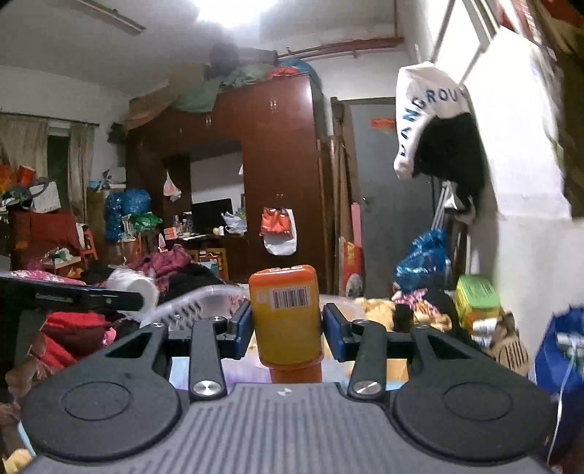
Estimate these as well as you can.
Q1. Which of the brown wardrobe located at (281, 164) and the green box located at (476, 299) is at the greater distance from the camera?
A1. brown wardrobe

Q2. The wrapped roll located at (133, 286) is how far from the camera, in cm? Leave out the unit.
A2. 31.9

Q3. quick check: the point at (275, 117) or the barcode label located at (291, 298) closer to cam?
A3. barcode label located at (291, 298)

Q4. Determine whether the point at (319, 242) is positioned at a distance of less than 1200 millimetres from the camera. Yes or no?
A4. no

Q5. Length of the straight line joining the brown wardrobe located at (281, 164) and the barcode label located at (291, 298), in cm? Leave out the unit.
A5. 248.9

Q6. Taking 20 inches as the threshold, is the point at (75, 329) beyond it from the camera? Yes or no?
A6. yes

